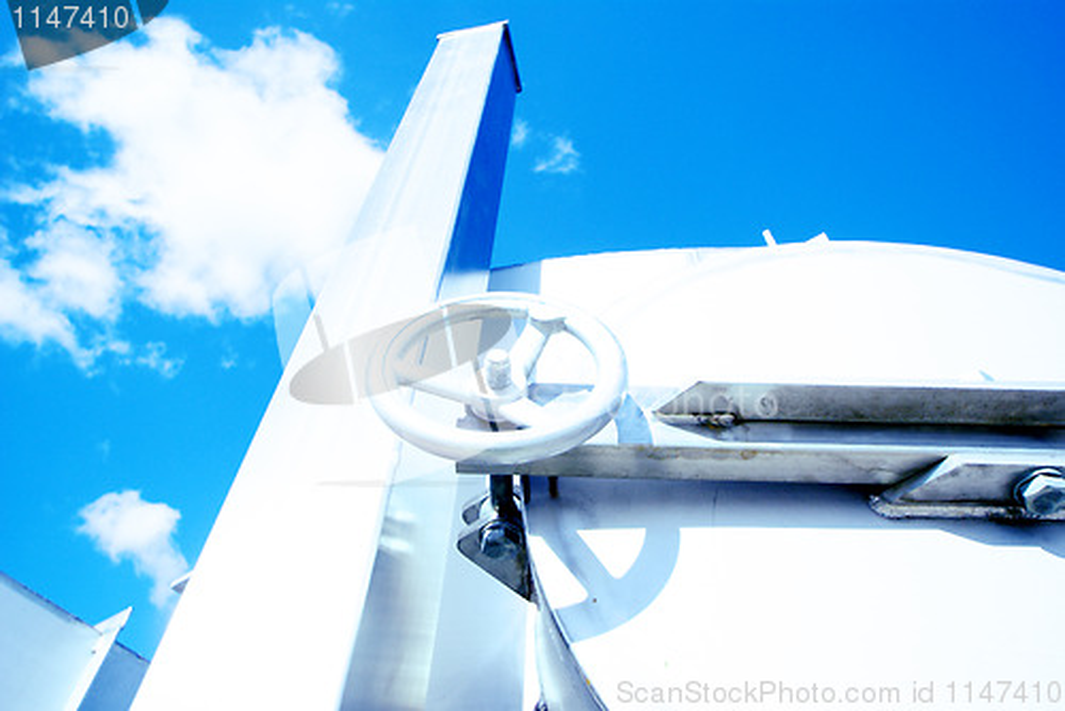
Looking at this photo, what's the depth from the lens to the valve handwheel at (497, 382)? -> 661 millimetres
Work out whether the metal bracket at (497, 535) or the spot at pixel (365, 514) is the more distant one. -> The spot at pixel (365, 514)
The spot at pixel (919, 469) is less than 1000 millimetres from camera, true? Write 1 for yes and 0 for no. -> 1
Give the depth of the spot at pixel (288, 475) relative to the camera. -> 895 millimetres
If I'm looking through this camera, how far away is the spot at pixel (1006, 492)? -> 670 millimetres
